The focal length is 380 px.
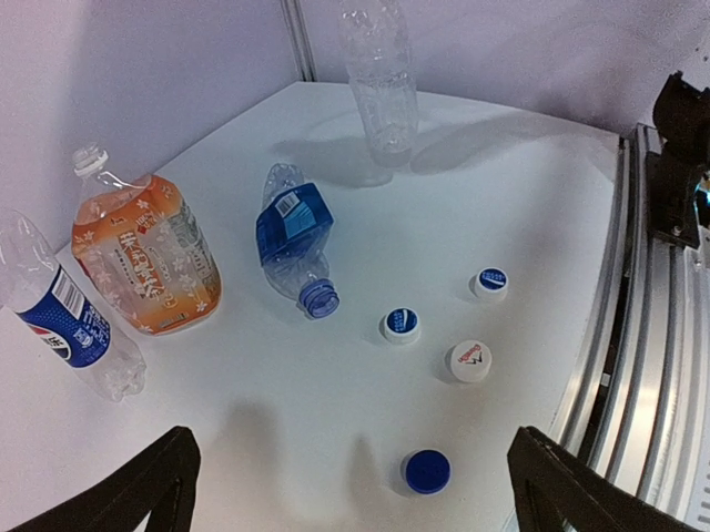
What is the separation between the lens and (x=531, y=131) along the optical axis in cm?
51.3

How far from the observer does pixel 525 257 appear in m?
0.345

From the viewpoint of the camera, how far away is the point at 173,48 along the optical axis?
55.8 centimetres

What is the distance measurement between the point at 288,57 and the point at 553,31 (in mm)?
579

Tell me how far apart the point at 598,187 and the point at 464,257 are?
225 mm

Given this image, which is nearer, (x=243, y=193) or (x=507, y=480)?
(x=507, y=480)

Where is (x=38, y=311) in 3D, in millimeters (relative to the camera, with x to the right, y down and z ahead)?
(-224, 37, 204)

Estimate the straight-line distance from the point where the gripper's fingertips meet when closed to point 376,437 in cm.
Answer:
17.6

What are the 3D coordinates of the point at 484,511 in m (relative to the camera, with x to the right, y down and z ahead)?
(0.087, 0.165, 0.200)

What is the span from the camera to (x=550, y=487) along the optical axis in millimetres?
69

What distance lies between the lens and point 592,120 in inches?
21.35

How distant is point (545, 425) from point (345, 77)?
81.3 centimetres

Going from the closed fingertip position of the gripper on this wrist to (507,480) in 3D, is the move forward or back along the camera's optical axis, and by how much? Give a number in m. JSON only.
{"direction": "forward", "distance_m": 0.118}

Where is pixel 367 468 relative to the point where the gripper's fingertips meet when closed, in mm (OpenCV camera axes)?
(11, 93, 143)

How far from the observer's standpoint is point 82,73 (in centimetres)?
44.3

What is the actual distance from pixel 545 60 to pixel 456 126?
0.216 m

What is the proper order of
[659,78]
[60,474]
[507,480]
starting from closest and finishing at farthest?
[507,480], [60,474], [659,78]

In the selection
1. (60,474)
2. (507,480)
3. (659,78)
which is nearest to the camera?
(507,480)

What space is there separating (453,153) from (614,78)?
0.334 meters

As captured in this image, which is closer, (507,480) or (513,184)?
(507,480)

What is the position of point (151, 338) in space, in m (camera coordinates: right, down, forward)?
(-0.207, 0.081, 0.347)

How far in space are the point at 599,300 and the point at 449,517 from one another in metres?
0.230

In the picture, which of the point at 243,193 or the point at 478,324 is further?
the point at 243,193

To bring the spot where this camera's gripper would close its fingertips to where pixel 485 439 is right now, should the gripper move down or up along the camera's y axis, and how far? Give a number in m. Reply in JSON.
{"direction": "down", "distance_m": 0.074}

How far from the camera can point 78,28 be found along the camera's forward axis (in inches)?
15.86

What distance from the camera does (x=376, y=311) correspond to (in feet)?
1.084

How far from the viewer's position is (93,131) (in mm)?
499
